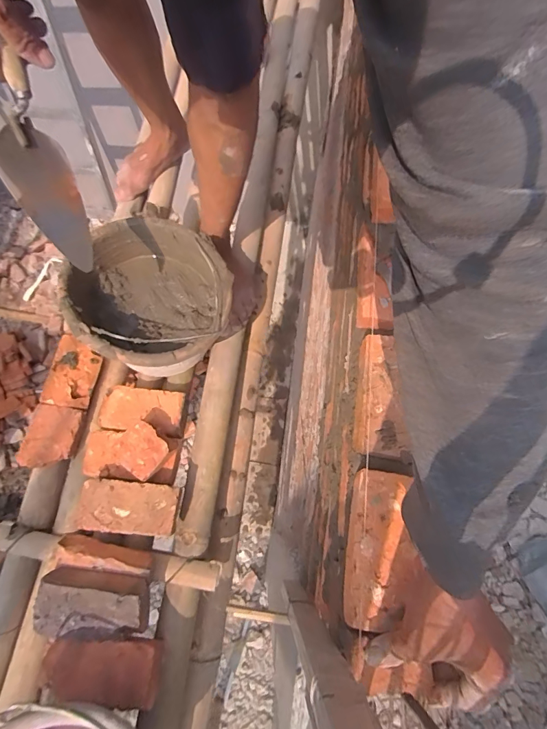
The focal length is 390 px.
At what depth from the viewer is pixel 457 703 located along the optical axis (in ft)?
1.111

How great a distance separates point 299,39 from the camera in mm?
1070

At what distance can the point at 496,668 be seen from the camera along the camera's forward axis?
1.024ft

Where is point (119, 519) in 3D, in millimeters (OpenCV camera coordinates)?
(-227, 229, 579)

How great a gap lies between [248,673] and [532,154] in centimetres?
239.9

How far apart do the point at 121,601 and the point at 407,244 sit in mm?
564

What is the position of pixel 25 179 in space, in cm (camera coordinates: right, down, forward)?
(-29.4, -21.9, 46.5)

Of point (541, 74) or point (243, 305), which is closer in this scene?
point (541, 74)

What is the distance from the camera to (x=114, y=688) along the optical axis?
1.662 ft

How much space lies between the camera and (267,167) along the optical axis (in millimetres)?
959

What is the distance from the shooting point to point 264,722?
6.040 ft

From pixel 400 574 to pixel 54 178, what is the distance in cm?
60.9

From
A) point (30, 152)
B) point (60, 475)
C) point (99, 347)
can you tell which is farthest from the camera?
point (60, 475)

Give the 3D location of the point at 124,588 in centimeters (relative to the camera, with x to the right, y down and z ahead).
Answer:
(-20.5, 30.8, 53.8)

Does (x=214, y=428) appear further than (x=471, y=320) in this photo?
Yes

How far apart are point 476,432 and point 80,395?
2.155ft

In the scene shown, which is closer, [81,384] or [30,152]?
[30,152]

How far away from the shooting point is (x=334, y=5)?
1.675 m

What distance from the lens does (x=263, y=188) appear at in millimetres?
938

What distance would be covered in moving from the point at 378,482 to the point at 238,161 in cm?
47.9

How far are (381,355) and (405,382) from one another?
22.5 cm

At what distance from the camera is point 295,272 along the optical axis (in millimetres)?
2719

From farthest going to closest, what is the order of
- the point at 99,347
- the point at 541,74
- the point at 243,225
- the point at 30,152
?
the point at 243,225 → the point at 99,347 → the point at 30,152 → the point at 541,74
